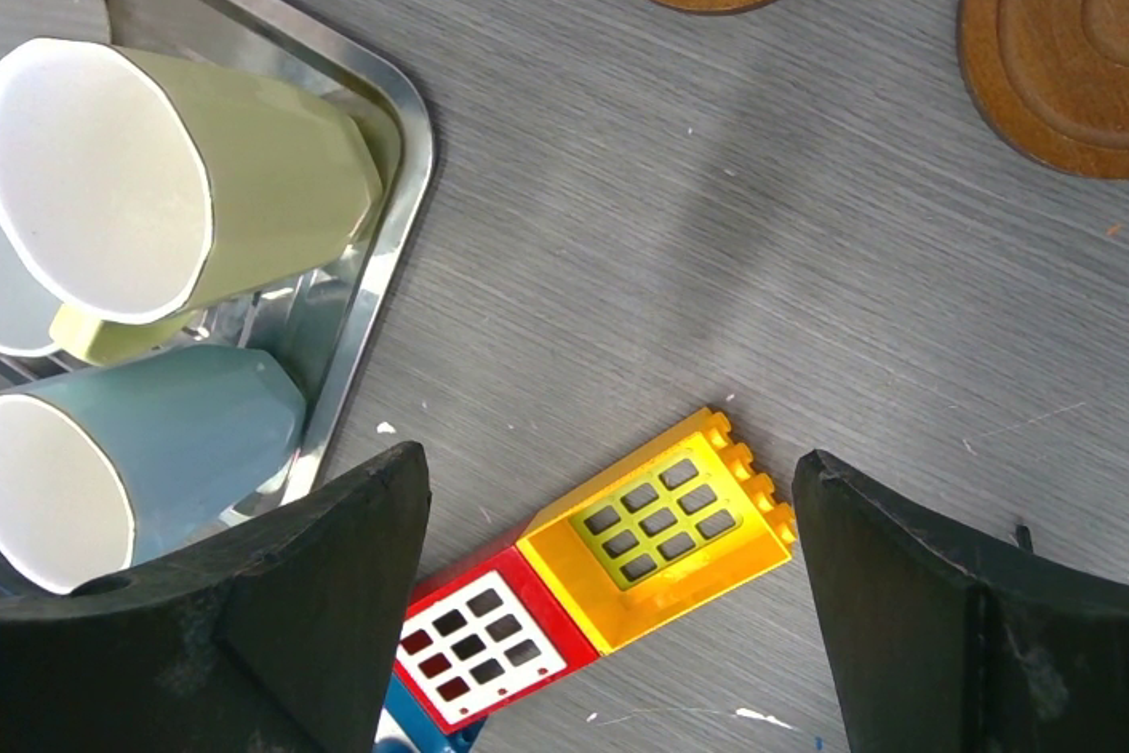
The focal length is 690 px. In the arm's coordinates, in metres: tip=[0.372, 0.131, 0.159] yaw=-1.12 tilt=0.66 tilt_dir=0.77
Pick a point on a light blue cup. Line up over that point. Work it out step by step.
Light blue cup: pixel (111, 453)
Where the gripper would land: (699, 335)
Error right in the image: about -0.195 m
Error up in the image: about -0.030 m
Image right, in the arm's axes = (cos(yaw), sin(yaw)) = (cos(-1.12), sin(-1.12)) = (0.436, -0.900)
Image up, in the arm's axes = (-sin(yaw), cos(yaw)) = (0.900, 0.436)
Move = error right * image right + error up * image up = -0.195 * (0.436, -0.900) + (-0.030) * (0.900, 0.436) = (-0.112, 0.162) m
Goal = tip + move = (0.372, 0.131) + (-0.112, 0.162) = (0.260, 0.293) m
Length of the move = sqrt((-0.112)^2 + 0.162^2) = 0.197 m
Already lined up (within 0.02 m)? 0.197 >= 0.02, so no
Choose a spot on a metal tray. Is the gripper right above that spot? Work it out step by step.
Metal tray: pixel (234, 26)
Where the gripper would land: (699, 335)
Error right in the image: about -0.206 m
Error up in the image: about 0.131 m
Image right, in the arm's axes = (cos(yaw), sin(yaw)) = (cos(-1.12), sin(-1.12)) = (0.436, -0.900)
Image up, in the arm's axes = (-sin(yaw), cos(yaw)) = (0.900, 0.436)
Move = error right * image right + error up * image up = -0.206 * (0.436, -0.900) + 0.131 * (0.900, 0.436) = (0.028, 0.243) m
Goal = tip + move = (0.372, 0.131) + (0.028, 0.243) = (0.400, 0.374) m
Length of the move = sqrt(0.028^2 + 0.243^2) = 0.245 m
Lined up (within 0.02 m)? 0.245 >= 0.02, so no
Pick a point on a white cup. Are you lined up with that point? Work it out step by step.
White cup: pixel (2, 301)
Where the gripper would land: (699, 335)
Error right in the image: about -0.278 m
Error up in the image: about 0.017 m
Image right, in the arm's axes = (cos(yaw), sin(yaw)) = (cos(-1.12), sin(-1.12)) = (0.436, -0.900)
Image up, in the arm's axes = (-sin(yaw), cos(yaw)) = (0.900, 0.436)
Move = error right * image right + error up * image up = -0.278 * (0.436, -0.900) + 0.017 * (0.900, 0.436) = (-0.106, 0.258) m
Goal = tip + move = (0.372, 0.131) + (-0.106, 0.258) = (0.266, 0.389) m
Length of the move = sqrt((-0.106)^2 + 0.258^2) = 0.279 m
Lined up (within 0.02 m)? 0.279 >= 0.02, so no
